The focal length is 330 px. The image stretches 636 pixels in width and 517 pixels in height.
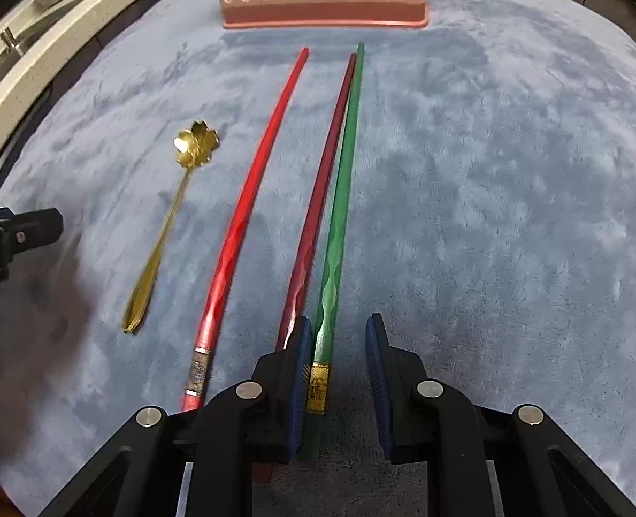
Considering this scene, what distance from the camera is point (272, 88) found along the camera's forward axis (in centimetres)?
18.8

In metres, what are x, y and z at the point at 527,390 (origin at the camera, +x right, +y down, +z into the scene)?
(0.081, 0.054, 0.104)

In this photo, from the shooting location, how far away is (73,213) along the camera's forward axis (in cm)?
17.3

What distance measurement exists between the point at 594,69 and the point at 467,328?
0.249 m

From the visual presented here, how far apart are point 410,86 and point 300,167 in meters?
0.085

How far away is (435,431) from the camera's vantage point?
0.063 meters

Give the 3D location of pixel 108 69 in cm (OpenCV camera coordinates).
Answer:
(-22.2, -19.1, 25.2)

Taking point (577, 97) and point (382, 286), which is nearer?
point (382, 286)

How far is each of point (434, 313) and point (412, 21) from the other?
0.736ft

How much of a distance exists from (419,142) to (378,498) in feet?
0.532

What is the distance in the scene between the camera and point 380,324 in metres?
0.115

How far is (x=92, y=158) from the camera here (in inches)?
7.51

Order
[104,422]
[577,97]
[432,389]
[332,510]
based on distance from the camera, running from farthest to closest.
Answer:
1. [577,97]
2. [104,422]
3. [332,510]
4. [432,389]

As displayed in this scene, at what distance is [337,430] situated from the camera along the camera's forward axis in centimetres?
11.2

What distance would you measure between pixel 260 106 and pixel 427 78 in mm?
104

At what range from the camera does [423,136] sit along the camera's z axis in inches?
6.17

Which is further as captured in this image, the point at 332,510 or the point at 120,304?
the point at 120,304

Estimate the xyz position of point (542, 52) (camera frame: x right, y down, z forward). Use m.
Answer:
(0.172, -0.160, 0.176)

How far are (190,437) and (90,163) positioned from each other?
21.1 centimetres

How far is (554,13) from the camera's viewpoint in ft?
0.697

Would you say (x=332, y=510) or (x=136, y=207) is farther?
(x=136, y=207)

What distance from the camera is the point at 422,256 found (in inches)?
5.25

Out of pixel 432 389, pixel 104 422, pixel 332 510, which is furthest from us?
pixel 104 422
